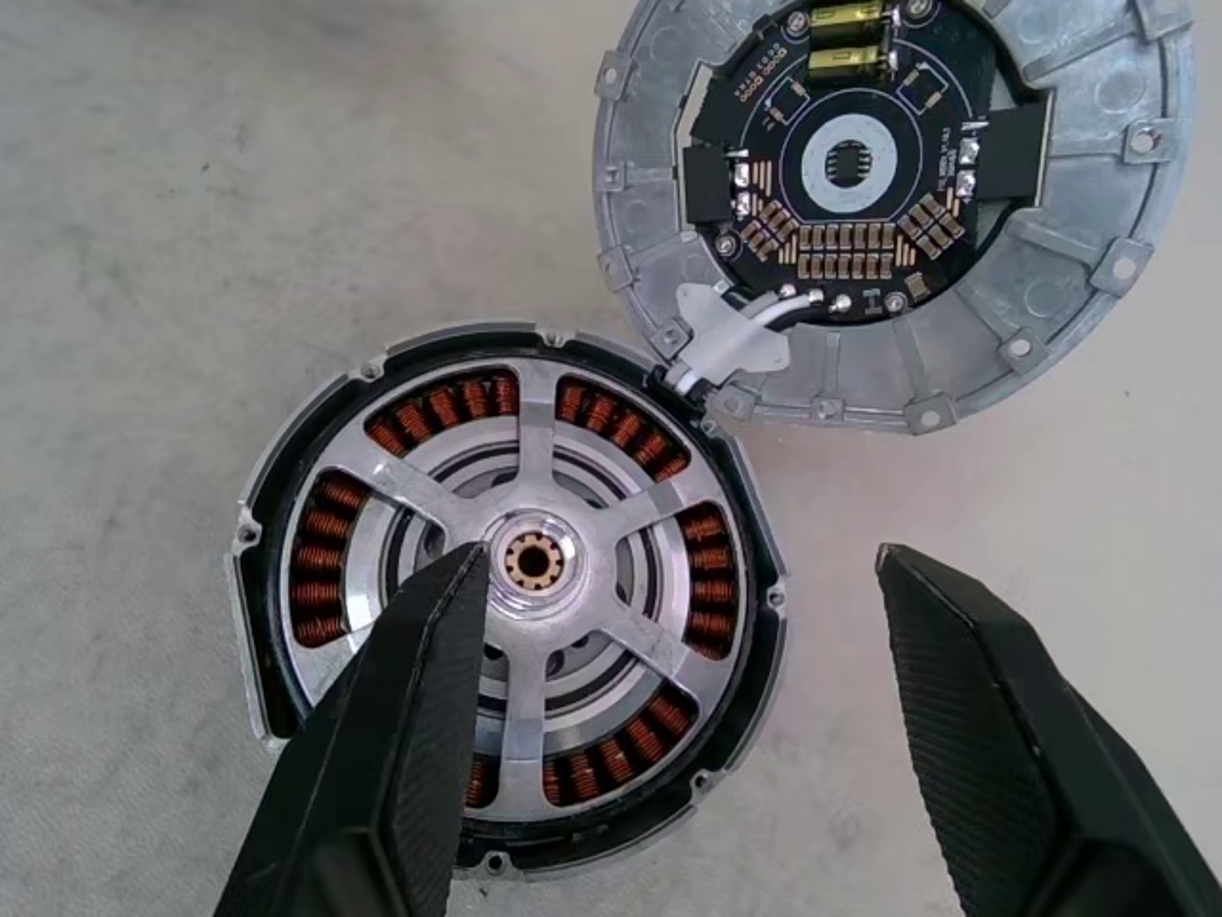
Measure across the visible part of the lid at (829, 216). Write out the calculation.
True size ≈ 7.9 cm
Edge pixels: (598, 216), (1165, 216)
Apparent size = 1165 - 598 = 567 px
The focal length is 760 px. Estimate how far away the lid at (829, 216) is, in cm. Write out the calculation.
Distance from the camera = focal length * true size / apparent size = 760 * 7.9 / 567 = 10.6 cm
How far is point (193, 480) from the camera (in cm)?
13.7
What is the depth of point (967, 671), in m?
0.079
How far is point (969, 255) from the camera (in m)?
0.107
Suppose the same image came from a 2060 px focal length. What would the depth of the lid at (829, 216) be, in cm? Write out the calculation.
Distance from the camera = focal length * true size / apparent size = 2060 * 7.9 / 567 = 28.7 cm
